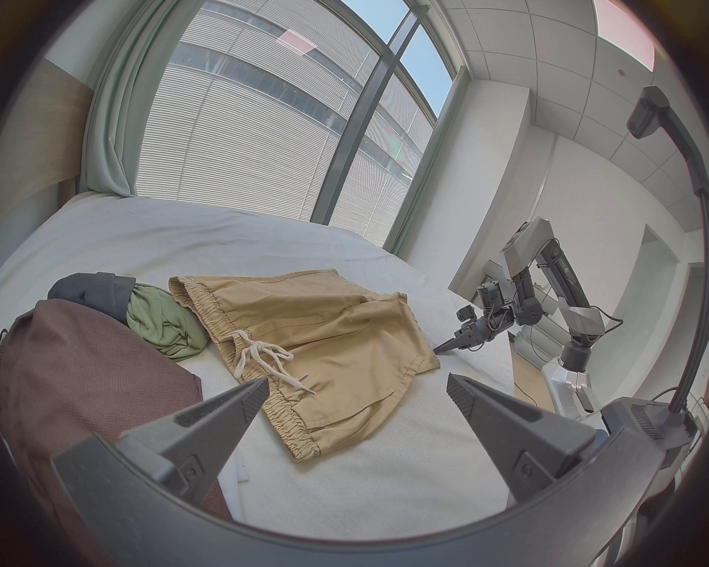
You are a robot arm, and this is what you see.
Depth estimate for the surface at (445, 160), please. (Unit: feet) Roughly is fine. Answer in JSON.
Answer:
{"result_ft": 6}
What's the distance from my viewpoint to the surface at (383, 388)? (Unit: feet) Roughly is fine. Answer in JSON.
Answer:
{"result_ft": 1}
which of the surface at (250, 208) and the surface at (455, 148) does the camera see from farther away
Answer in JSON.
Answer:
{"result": "surface at (455, 148)"}
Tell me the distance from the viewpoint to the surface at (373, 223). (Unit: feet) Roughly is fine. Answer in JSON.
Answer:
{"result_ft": 7}
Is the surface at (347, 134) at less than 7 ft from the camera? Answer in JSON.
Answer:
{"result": true}
